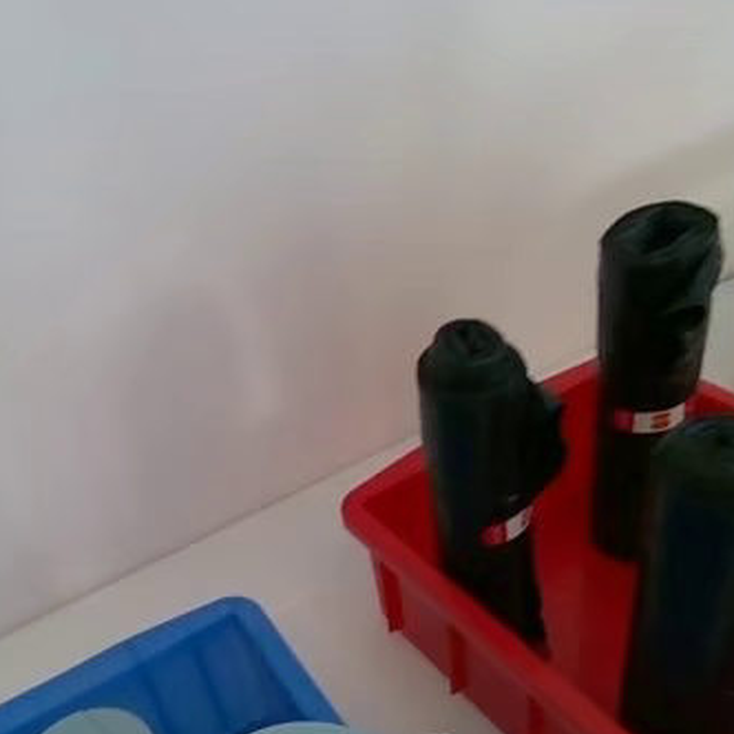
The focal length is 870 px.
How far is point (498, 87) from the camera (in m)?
0.434
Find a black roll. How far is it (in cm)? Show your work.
Position in the image: (662, 255)
Opposite edges: (599, 378), (696, 381)
Size in the image = sqrt((696 - 599)^2 + (381 - 378)^2) = 97 px
True size: about 3.6 cm
Depth = focal length * true size / size in the image = 870 * 3.6 / 97 = 32.3 cm
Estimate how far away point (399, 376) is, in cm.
50.4
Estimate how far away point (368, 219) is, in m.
0.439
